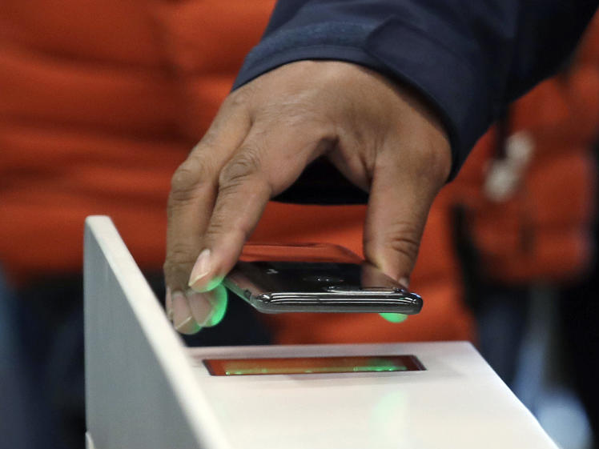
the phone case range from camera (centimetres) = 51.3
